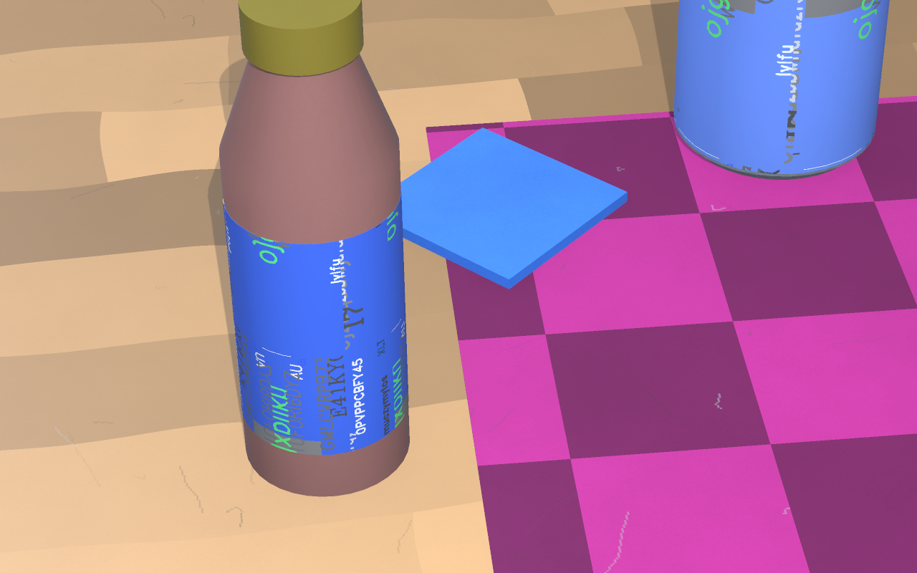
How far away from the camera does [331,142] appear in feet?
1.889

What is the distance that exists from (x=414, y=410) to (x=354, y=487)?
38 millimetres

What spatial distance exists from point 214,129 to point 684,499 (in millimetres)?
234

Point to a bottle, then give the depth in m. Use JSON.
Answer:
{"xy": [315, 252], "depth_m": 0.589}

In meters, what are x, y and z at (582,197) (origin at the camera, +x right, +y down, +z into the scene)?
(0.039, -0.028, 0.742)

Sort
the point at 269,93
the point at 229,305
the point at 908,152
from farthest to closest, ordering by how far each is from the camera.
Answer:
1. the point at 908,152
2. the point at 229,305
3. the point at 269,93

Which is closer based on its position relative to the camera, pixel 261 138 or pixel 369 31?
pixel 261 138

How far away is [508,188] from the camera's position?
74.7 centimetres

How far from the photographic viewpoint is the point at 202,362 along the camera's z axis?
2.249ft

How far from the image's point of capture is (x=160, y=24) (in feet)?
2.753

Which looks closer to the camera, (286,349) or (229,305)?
(286,349)

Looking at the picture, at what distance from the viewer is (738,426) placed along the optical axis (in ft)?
2.160

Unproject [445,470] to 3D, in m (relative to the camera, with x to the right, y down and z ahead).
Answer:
(-0.003, 0.050, 0.646)

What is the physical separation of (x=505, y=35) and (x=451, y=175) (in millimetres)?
95

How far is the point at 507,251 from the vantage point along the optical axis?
720 millimetres

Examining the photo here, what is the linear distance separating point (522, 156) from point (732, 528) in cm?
18.0

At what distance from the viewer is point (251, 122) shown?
0.578 metres

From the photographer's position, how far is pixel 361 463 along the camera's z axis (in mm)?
634
